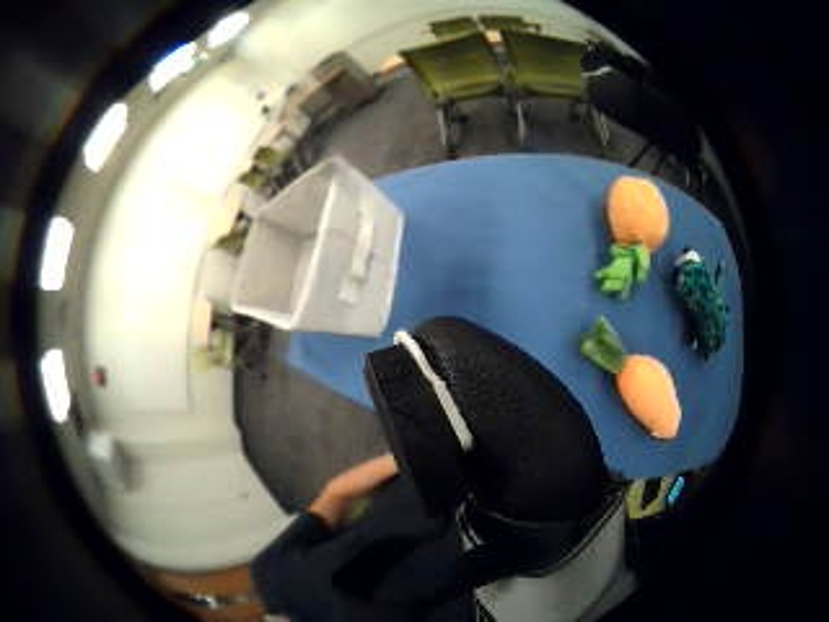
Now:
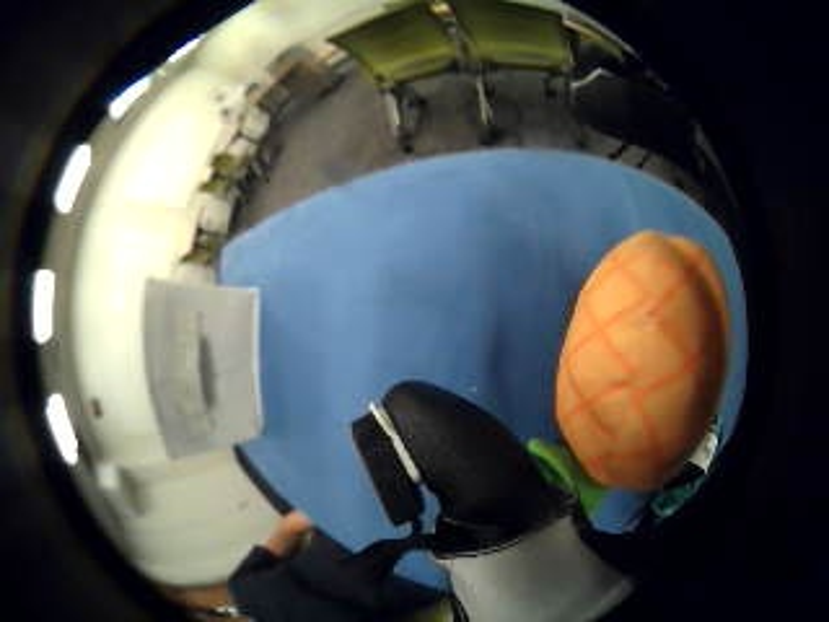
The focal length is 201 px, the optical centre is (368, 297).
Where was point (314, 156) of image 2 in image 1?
[359, 159]
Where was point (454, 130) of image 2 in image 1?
[494, 144]
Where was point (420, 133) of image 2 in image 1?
[464, 145]
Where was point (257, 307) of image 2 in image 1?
[398, 221]
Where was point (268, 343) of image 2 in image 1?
[408, 247]
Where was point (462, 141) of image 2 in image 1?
[500, 154]
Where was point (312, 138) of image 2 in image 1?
[355, 143]
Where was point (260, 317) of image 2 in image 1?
[398, 230]
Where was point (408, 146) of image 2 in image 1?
[452, 155]
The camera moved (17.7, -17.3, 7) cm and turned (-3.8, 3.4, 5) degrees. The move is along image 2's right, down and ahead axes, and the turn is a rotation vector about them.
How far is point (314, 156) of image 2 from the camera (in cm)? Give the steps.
Same point in image 1: (359, 159)
Lens distortion: too large to triangulate
Depth by eye ≈ 158.8 cm
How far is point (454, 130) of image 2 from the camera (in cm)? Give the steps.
Same point in image 1: (494, 144)
Lens distortion: too large to triangulate
Depth by eye ≈ 86.9 cm
